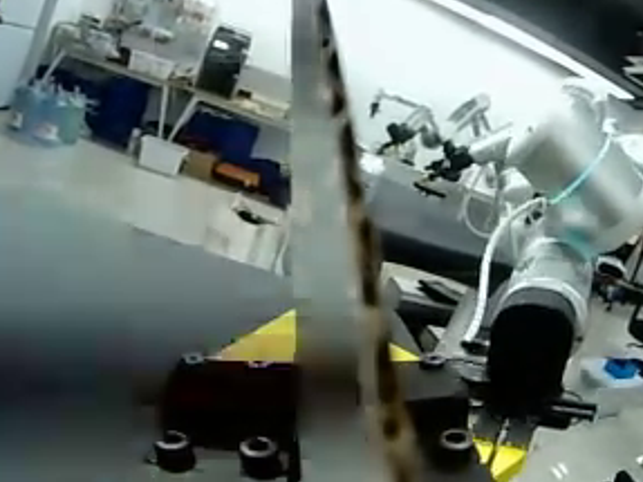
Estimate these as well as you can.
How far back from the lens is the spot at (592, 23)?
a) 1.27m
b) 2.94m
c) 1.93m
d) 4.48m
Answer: d
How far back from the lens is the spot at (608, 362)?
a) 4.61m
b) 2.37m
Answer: b
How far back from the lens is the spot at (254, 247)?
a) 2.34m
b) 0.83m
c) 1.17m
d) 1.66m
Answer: a
